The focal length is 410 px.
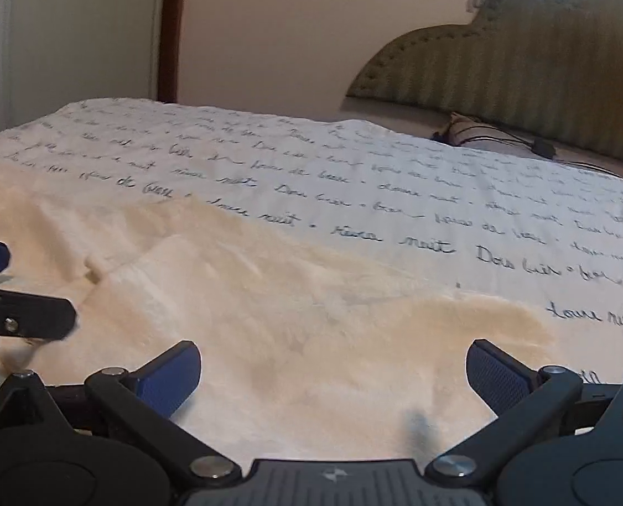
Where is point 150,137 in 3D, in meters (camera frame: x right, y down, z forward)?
(-0.237, -0.167, 0.554)

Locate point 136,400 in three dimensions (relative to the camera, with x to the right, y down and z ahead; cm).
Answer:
(-3.7, 3.0, 7.7)

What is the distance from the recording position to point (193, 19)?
1473 millimetres

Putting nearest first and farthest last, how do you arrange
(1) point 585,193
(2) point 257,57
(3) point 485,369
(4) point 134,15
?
(3) point 485,369 < (1) point 585,193 < (4) point 134,15 < (2) point 257,57

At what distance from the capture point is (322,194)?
42.1cm

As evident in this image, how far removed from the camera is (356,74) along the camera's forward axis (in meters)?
1.439

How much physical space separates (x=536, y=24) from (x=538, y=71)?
179mm

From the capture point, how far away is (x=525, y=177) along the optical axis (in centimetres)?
59.0

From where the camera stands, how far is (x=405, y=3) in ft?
4.195

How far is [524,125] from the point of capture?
4.329ft

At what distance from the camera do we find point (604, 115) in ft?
3.953

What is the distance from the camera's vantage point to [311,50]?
143.7 cm

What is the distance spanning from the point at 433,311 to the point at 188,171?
0.326m

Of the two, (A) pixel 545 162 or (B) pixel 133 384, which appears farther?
(A) pixel 545 162

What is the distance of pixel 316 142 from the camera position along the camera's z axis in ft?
1.954

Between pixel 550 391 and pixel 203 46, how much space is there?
5.804 ft

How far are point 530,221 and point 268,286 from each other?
0.332 meters

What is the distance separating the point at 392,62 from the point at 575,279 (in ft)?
4.120

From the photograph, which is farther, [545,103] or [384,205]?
[545,103]

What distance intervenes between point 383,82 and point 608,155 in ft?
3.049

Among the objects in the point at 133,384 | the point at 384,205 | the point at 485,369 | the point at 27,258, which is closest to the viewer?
the point at 133,384

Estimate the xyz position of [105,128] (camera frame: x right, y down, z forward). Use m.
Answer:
(-0.331, -0.197, 0.582)

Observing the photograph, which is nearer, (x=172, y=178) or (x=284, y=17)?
(x=172, y=178)
